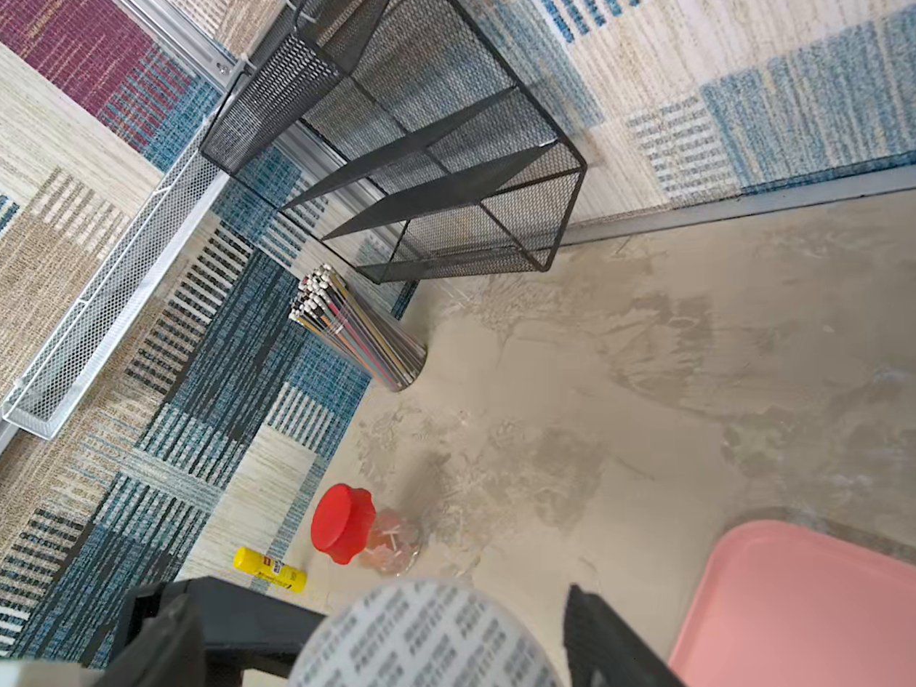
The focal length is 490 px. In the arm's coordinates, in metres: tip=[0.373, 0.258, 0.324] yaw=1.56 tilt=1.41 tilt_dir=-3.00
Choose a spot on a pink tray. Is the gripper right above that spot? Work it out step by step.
Pink tray: at (866, 668)
Where the gripper would land: (389, 629)
Offset right in the picture ≈ 0.050 m
Offset up in the picture ≈ 0.060 m (measured in the arm's xy plane; from this camera angle, the point appears below the landing spot)
Picture right, in the arm's axes = (cos(yaw), sin(yaw)) = (cos(1.56), sin(1.56)) = (0.011, 1.000)
Picture up, in the arm's axes = (-sin(yaw), cos(yaw)) = (-1.000, 0.011)
Move = offset right × picture right + offset up × picture up = 0.050 × (0.011, 1.000) + 0.060 × (-1.000, 0.011) = (-0.059, 0.051) m
Target = tip + move = (0.373, 0.258) + (-0.059, 0.051) = (0.314, 0.309) m
Distance to move = √((-0.059)² + 0.051²) = 0.078 m
Lined up (within 0.02 m)? 0.078 ≥ 0.02, so no
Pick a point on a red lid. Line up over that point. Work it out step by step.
Red lid: at (343, 516)
Where the gripper would land: (389, 629)
Offset right in the picture ≈ -0.258 m
Offset up in the picture ≈ 0.235 m
Picture right, in the arm's axes = (cos(yaw), sin(yaw)) = (cos(1.56), sin(1.56)) = (0.011, 1.000)
Picture up, in the arm's axes = (-sin(yaw), cos(yaw)) = (-1.000, 0.011)
Move = offset right × picture right + offset up × picture up = -0.258 × (0.011, 1.000) + 0.235 × (-1.000, 0.011) = (-0.238, -0.255) m
Target = tip + move = (0.373, 0.258) + (-0.238, -0.255) = (0.135, 0.003) m
Distance to move = √((-0.238)² + (-0.255)²) = 0.349 m
Lined up already (within 0.02 m)? 0.349 ≥ 0.02, so no
